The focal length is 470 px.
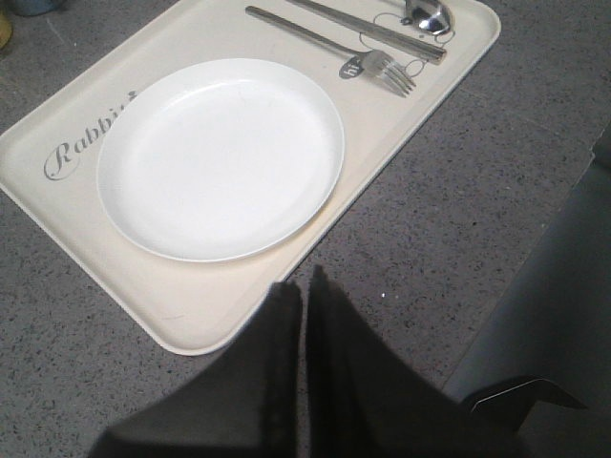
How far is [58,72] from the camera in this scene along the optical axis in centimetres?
43.8

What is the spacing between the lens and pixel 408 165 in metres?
0.35

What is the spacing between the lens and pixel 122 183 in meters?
0.35

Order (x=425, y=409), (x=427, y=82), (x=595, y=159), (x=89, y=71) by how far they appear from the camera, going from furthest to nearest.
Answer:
(x=89, y=71) → (x=427, y=82) → (x=595, y=159) → (x=425, y=409)

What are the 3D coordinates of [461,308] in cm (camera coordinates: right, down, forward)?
(9.6, 6.3, 29.2)

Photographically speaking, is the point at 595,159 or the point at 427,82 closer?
the point at 595,159

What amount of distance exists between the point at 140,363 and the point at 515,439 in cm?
27.4

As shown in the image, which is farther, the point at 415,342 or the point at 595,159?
the point at 595,159

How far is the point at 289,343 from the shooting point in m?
0.09

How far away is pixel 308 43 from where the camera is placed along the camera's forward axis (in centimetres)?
42.3

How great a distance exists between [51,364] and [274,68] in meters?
0.27

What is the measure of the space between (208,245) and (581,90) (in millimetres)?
309

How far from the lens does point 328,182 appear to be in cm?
33.5

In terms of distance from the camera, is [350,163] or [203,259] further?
[350,163]

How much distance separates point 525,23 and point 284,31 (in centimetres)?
21.1

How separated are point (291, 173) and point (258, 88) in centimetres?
9.0

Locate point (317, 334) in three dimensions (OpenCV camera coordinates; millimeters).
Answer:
(2, 27, 100)

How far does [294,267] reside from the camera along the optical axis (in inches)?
12.26

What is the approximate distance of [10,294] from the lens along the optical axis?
326 millimetres

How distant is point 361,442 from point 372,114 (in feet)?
1.09

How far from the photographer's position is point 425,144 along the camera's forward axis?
356 mm

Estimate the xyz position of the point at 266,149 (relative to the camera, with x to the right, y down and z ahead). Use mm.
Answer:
(-31, -46, 363)

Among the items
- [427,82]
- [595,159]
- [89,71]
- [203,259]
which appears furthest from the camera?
[89,71]
